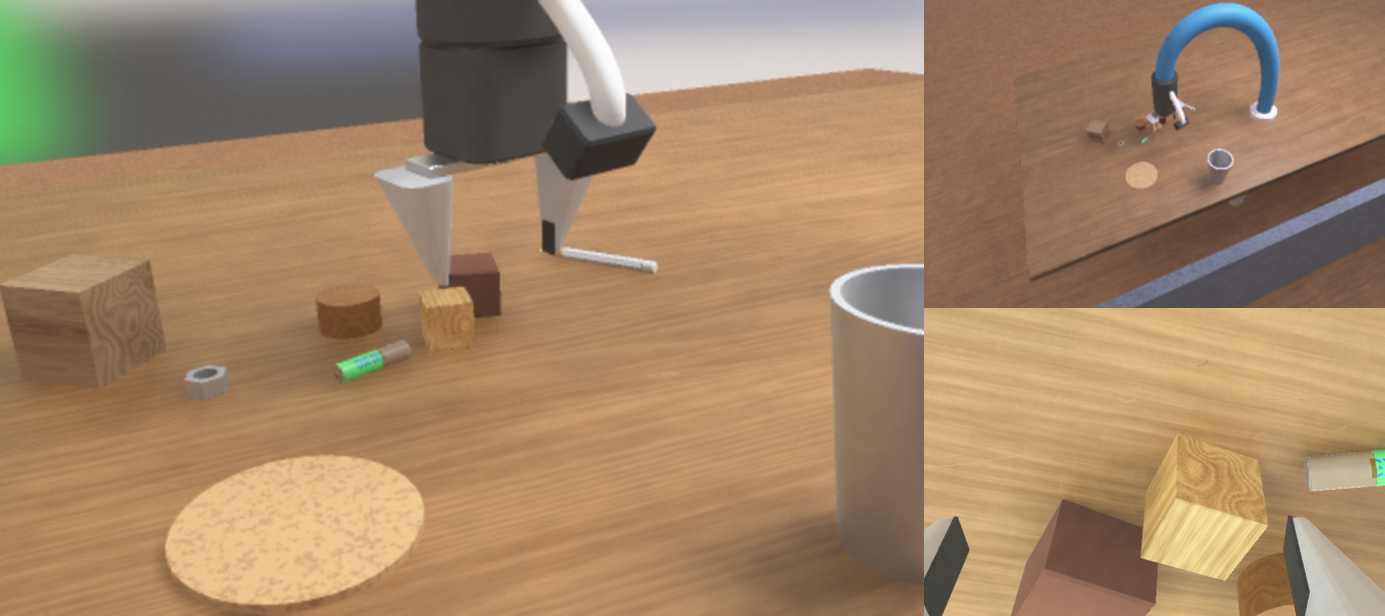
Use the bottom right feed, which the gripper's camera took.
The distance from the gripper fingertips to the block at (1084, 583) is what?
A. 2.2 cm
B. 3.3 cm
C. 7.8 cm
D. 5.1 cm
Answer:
D
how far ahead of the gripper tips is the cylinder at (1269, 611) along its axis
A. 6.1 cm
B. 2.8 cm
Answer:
B
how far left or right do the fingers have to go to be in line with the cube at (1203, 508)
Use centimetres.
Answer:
1.8 cm to the right
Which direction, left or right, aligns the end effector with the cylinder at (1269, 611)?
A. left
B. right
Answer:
B
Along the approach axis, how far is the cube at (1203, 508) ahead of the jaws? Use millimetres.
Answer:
20 mm
